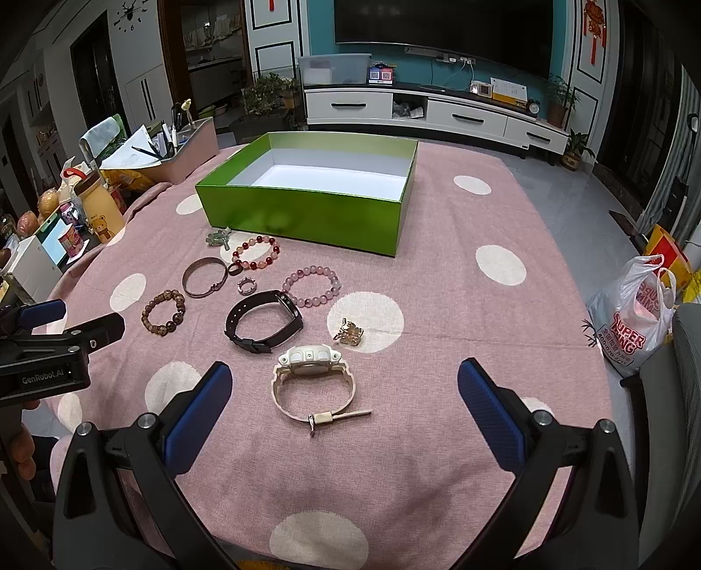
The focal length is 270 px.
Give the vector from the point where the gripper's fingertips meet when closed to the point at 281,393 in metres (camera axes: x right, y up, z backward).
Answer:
(-0.057, -0.055, -0.081)

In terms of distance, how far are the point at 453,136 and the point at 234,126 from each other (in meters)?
1.57

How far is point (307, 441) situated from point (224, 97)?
3.92m

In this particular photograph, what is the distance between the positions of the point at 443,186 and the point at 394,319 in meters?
0.28

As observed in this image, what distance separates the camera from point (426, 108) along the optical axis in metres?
1.49

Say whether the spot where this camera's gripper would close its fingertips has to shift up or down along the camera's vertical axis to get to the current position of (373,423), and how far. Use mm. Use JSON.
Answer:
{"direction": "down", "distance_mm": 72}

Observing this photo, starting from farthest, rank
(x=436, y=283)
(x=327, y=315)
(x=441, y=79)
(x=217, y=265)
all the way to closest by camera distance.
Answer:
(x=441, y=79), (x=217, y=265), (x=436, y=283), (x=327, y=315)

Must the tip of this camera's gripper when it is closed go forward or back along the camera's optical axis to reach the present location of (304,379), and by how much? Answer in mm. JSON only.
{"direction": "forward", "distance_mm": 89}

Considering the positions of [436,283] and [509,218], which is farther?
[509,218]

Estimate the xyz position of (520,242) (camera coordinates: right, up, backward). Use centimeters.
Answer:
(24.7, 6.0, -32.4)

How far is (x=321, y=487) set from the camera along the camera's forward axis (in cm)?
15.8

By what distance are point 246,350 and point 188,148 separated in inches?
20.02

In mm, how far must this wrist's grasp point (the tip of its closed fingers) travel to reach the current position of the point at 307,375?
106

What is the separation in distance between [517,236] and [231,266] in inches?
15.45

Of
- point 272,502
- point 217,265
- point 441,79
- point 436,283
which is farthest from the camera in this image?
point 441,79

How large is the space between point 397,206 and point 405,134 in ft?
5.88

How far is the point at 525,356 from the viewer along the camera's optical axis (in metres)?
0.22

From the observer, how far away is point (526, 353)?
0.718ft

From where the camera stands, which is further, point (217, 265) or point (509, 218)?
point (509, 218)

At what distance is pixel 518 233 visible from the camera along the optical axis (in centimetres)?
33.6

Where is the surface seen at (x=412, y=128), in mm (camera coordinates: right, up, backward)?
(468, 1108, -1647)

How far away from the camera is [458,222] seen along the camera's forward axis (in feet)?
1.15

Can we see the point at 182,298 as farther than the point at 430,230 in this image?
No

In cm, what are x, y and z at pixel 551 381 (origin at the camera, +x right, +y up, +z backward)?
(20.1, -9.4, -19.6)

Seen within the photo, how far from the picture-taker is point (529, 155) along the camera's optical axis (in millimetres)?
1687

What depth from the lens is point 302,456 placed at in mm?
175

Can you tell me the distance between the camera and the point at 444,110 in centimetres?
147.7
